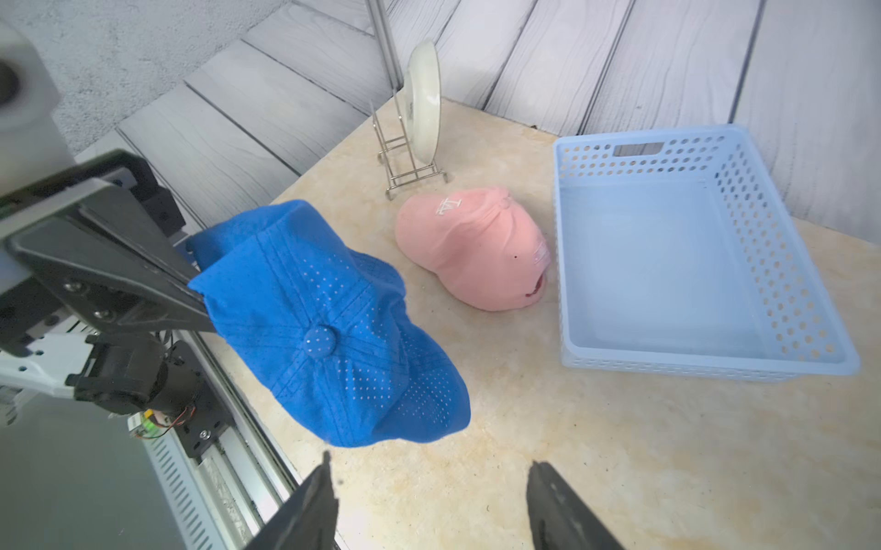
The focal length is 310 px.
Q: Which side of the gripper, left or right, faces toward the pink cap at 469,233 in the camera image?
A: Right.
Q: Starting at the blue cap at 304,302 in the picture, which direction, left or right, leads horizontally to the pink cap at 469,233?
A: Right.
Q: If this photo were printed as a transparency, would the blue cap at 304,302 appear on the right or left when viewed face-down?
A: Right.
Q: Cutting a taut straight cable from the camera to each object, which object, the blue cap at 304,302 or the pink cap at 469,233, gets the longer cable?
A: The pink cap.
